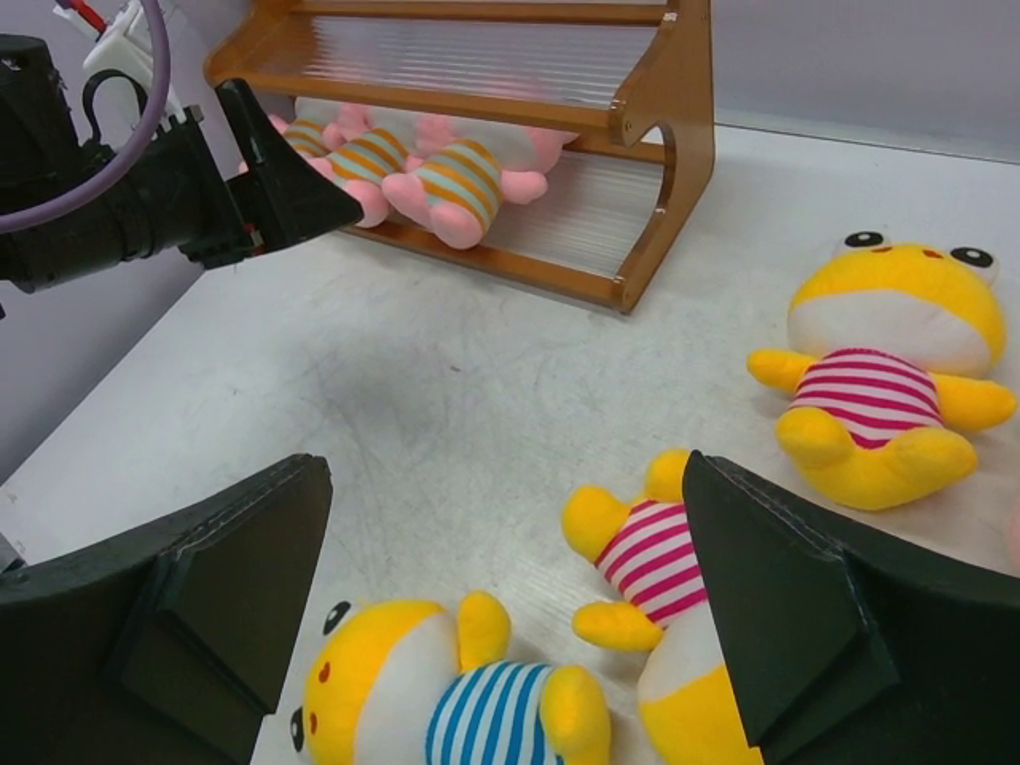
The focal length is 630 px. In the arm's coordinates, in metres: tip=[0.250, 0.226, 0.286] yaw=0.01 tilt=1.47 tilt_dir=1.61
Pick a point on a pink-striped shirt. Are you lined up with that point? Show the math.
Pink-striped shirt: pixel (883, 397)
Spot straight below the gripper: (638, 652)
Error right in the image ≈ 0.156 m
Error up in the image ≈ 0.123 m
Image right, in the arm's axes = (cos(yaw), sin(yaw)) = (cos(0.01), sin(0.01)) = (1.000, 0.010)
Image up, in the arm's axes = (-sin(yaw), cos(yaw)) = (-0.010, 1.000)
Move = error right * image right + error up * image up = 0.156 * (1.000, 0.010) + 0.123 * (-0.010, 1.000) = (0.155, 0.125) m
New position = tip + move = (0.250, 0.226) + (0.155, 0.125) = (0.405, 0.351) m
Distance to move = sqrt(0.155^2 + 0.125^2) = 0.199 m
Lined up (within 0.02 m)? 0.199 >= 0.02, so no
